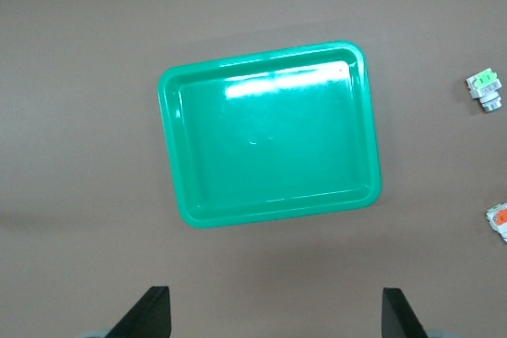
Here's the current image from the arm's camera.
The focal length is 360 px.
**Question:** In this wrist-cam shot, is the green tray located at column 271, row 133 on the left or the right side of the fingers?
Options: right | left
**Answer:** left

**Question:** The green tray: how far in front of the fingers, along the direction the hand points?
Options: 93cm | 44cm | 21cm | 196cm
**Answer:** 44cm

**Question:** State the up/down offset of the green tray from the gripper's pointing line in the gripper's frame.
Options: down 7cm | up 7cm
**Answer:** up 7cm

